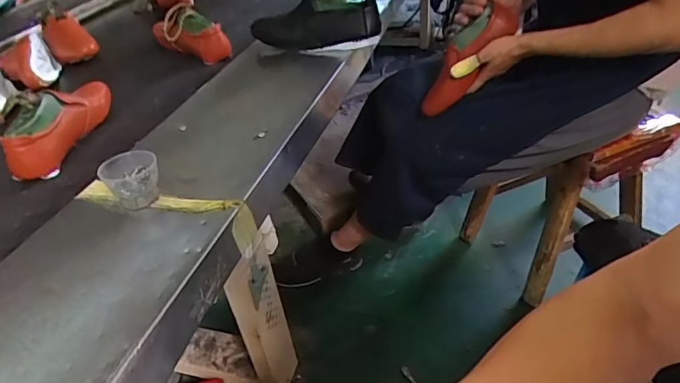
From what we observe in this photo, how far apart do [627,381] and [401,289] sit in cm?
97.7

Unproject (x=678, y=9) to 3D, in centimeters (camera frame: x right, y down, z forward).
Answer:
(54.8, -29.4, 76.8)

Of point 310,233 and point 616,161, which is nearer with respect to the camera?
point 616,161

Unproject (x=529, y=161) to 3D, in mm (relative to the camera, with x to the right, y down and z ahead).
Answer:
(400, -64, 999)

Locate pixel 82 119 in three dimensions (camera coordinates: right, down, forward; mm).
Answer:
(-427, -119, 787)

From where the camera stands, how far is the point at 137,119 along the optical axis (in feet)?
2.778

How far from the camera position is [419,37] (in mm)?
2625

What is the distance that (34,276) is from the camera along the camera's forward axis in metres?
0.486

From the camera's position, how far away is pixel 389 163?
40.08 inches

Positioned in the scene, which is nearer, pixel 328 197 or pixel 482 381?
pixel 482 381

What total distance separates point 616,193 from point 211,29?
43.19 inches

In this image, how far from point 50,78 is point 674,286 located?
1.118 m

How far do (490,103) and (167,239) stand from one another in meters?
0.699

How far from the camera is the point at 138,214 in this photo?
56.2 centimetres

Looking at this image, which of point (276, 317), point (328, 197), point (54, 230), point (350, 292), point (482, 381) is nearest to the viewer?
point (482, 381)

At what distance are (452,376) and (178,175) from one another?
2.630 feet

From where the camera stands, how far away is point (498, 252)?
1471mm

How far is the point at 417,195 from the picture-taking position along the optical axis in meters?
1.041

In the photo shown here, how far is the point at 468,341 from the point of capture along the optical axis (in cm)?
115.8

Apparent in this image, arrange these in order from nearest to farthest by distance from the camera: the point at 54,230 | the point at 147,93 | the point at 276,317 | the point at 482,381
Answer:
the point at 482,381, the point at 54,230, the point at 147,93, the point at 276,317

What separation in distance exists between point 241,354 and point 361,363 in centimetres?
28.3

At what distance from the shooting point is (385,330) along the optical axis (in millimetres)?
1216
